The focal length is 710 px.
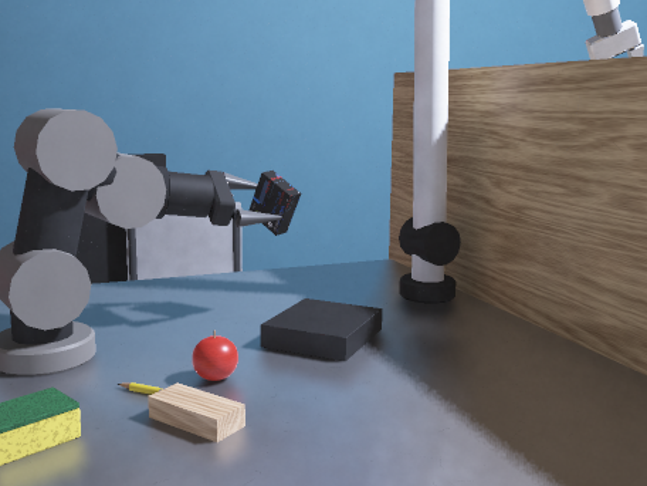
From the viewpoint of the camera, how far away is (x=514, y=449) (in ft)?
2.519

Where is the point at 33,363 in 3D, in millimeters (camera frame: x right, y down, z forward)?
(-388, 160, 939)

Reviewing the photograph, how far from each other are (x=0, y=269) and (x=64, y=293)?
9.6 cm

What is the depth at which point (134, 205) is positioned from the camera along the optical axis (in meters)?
1.041

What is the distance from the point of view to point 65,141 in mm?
920

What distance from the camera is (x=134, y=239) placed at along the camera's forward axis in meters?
2.545

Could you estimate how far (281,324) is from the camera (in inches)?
41.73

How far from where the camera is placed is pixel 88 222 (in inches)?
101.26

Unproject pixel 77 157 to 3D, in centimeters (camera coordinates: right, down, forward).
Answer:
(-32.9, -11.4, 93.3)

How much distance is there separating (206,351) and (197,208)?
0.924ft

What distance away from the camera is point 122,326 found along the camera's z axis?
115.6 cm

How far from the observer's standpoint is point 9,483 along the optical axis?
0.684 meters

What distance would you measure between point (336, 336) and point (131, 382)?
0.953 feet

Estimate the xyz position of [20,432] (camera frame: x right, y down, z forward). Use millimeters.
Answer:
(-313, 195, 725)

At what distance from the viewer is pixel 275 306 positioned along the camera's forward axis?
127.7cm
